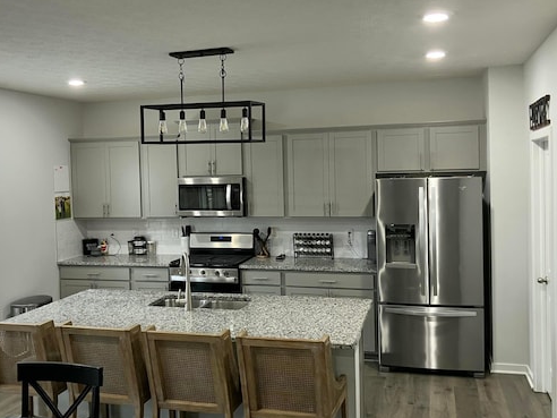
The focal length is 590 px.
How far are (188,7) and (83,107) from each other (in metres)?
4.13

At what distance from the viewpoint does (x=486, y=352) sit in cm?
527

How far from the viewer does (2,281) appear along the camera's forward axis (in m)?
5.33

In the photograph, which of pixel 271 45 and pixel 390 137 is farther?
pixel 390 137

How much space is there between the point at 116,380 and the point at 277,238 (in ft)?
10.6

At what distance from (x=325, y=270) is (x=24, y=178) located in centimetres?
303

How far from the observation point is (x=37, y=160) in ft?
19.1

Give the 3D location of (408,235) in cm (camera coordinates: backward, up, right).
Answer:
(-520, -23, 113)

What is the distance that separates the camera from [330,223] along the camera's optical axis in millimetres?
6049

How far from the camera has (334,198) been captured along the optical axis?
5.75 metres

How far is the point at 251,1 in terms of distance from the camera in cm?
285

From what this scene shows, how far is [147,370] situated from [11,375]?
2.75 feet

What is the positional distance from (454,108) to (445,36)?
197 cm

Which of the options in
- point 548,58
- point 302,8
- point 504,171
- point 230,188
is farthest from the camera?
point 230,188

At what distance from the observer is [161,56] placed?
4102 millimetres

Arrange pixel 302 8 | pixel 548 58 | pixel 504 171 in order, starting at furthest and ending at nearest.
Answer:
1. pixel 504 171
2. pixel 548 58
3. pixel 302 8

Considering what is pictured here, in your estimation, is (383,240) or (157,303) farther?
(383,240)

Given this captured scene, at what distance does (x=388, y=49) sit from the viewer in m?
4.12

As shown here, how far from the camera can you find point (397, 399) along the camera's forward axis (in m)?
4.61

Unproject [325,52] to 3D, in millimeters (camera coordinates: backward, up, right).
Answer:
(-4161, 1106, 331)

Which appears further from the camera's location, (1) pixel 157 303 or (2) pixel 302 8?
(1) pixel 157 303

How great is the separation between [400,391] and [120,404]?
238cm

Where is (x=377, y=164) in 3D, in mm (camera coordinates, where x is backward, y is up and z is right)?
(-5610, 419, 934)
